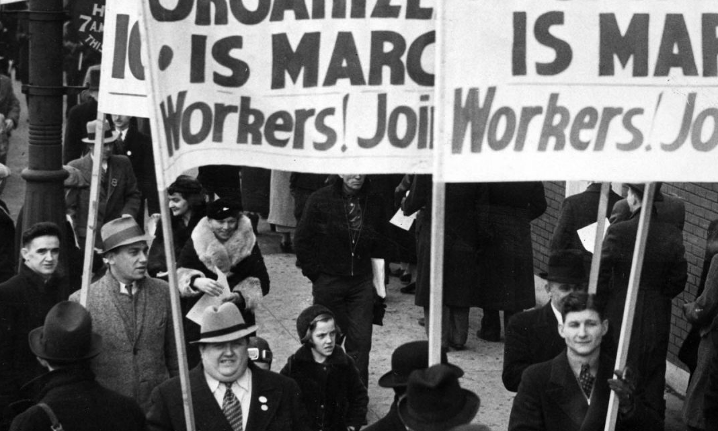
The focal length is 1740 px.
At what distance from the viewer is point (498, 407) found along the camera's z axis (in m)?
12.0

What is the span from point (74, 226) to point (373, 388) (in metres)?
2.68

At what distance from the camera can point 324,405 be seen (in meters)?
8.30

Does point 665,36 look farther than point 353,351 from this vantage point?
No

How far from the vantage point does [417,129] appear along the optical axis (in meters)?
6.69

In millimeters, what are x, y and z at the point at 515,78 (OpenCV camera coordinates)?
(549, -479, 6077)

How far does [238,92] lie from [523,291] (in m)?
6.29

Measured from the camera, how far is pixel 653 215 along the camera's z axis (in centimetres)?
1063

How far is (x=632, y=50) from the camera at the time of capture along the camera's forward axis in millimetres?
6128

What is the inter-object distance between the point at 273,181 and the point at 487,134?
11.7 meters

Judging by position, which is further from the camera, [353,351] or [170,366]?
[353,351]

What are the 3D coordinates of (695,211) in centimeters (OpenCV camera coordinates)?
(260, -3, 1331)

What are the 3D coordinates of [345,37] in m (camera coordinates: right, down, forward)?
(-0.05, -0.68, 6.71)

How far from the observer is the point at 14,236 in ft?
38.0

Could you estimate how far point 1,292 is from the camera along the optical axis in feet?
30.0

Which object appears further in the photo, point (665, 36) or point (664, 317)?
point (664, 317)

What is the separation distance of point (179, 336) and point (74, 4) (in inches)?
796

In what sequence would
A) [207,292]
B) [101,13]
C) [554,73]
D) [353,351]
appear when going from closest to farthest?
1. [554,73]
2. [207,292]
3. [353,351]
4. [101,13]

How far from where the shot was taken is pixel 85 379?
685 centimetres

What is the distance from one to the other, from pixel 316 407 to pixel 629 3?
2.94 meters

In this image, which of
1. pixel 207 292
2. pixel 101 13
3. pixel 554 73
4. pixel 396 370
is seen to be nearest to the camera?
pixel 554 73

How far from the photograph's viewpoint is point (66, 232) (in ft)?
35.8

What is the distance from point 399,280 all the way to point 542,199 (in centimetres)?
366
